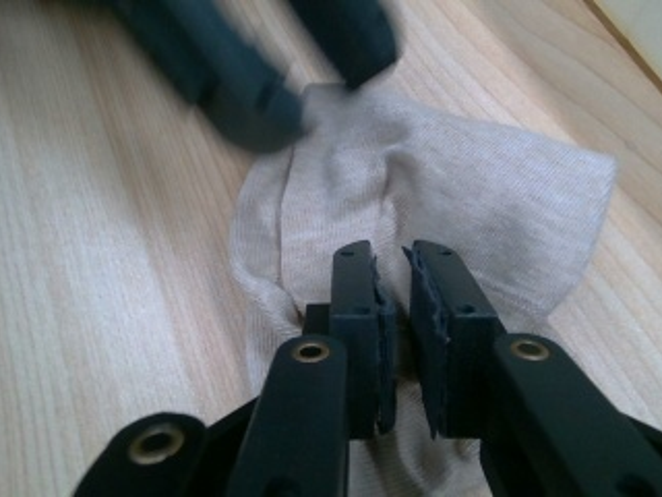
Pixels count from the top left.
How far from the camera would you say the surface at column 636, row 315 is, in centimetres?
About 11.9 centimetres.
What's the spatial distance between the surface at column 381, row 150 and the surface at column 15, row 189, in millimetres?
About 111 millimetres.
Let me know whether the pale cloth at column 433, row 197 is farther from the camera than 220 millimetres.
Nope.
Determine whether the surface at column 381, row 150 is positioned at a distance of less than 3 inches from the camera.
Nope.
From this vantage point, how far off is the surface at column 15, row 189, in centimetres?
About 13.7 centimetres.
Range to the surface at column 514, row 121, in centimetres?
About 14.6 centimetres.
